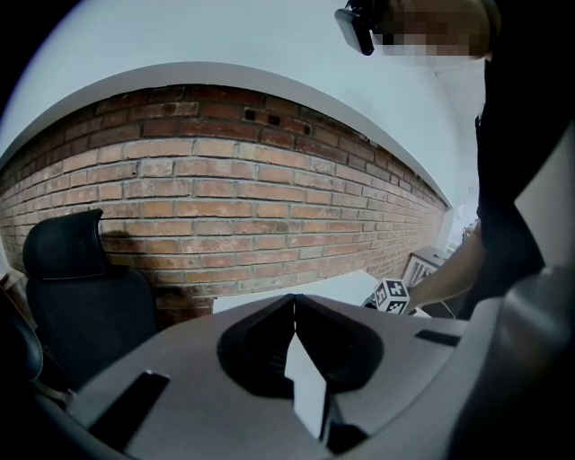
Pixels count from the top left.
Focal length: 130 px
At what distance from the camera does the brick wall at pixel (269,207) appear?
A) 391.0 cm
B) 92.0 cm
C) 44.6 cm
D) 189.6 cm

C) 44.6 cm

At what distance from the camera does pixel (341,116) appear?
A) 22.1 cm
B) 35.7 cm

B) 35.7 cm

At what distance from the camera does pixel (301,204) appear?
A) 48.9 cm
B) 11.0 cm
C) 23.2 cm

A) 48.9 cm

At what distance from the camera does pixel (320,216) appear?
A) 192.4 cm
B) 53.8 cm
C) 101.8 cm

B) 53.8 cm

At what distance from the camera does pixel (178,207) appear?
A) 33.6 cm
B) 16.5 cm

A) 33.6 cm

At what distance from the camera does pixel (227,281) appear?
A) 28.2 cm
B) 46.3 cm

B) 46.3 cm

